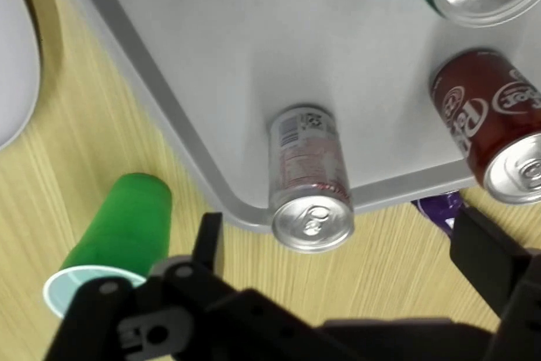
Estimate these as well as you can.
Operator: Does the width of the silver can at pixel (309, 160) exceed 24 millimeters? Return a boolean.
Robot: True
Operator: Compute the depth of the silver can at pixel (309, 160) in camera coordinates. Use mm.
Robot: 280 millimeters.
